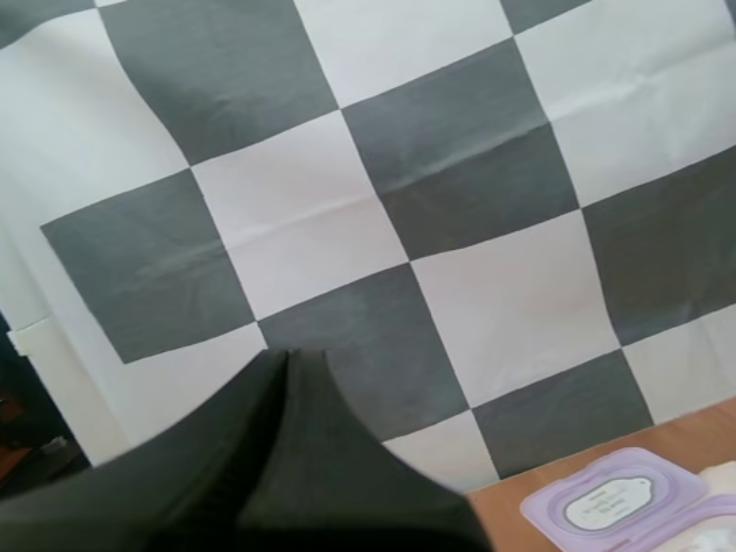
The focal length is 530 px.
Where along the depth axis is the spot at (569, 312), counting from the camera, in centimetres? about 49.7 centimetres
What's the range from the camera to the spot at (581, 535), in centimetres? about 34.1 centimetres
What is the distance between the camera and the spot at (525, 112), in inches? about 17.3 inches
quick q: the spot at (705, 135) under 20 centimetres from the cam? nope
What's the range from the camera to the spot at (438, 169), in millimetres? about 455 millimetres
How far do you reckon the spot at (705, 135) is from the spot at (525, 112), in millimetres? about 150 millimetres
